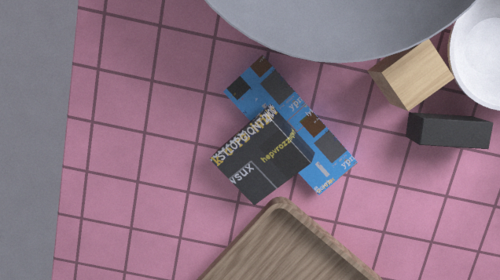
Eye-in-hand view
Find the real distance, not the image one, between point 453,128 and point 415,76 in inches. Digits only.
2.5

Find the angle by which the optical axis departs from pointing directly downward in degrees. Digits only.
12

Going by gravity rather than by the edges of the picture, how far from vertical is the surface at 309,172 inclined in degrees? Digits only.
90

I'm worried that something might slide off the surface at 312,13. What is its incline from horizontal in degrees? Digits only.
37

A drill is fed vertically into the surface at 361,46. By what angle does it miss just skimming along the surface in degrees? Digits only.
28

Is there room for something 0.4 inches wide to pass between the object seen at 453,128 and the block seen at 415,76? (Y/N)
Y

